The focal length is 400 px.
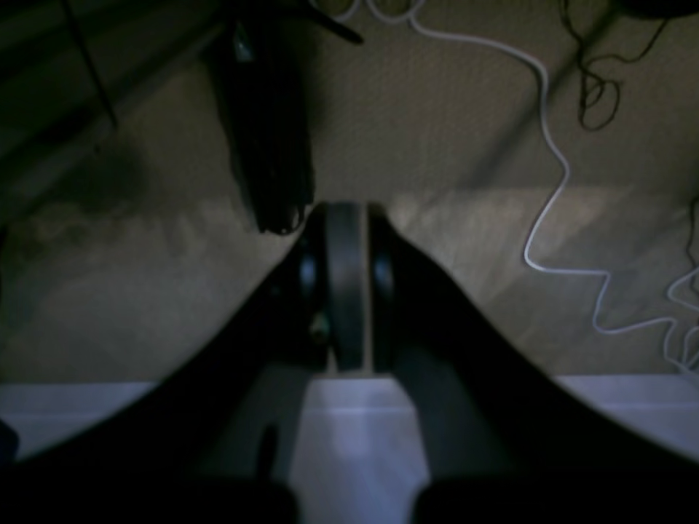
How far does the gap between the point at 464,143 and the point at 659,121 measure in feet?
0.88

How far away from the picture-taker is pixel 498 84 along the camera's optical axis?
505mm

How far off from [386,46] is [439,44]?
0.06 m

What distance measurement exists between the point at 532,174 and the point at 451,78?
193 millimetres

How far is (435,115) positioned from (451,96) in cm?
3.0

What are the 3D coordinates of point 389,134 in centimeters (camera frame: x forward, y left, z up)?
(54.5, -5.5, 17.4)

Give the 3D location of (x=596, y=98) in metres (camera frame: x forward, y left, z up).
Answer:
(0.513, -0.325, 0.215)

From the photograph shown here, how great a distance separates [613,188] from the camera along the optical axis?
597 millimetres

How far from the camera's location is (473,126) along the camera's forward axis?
53.8cm

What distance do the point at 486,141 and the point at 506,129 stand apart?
0.03 meters

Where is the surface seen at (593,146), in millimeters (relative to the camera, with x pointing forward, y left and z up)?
(555, -346, 164)

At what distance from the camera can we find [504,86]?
506 mm

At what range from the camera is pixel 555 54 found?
1.580ft

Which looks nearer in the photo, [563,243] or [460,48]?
[460,48]

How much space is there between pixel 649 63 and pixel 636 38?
0.133 feet

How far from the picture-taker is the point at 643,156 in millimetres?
565

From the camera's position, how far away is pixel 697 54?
478mm

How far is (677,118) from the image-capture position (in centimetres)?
53.0

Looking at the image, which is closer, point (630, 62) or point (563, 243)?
point (630, 62)

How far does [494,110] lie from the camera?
52.6 centimetres
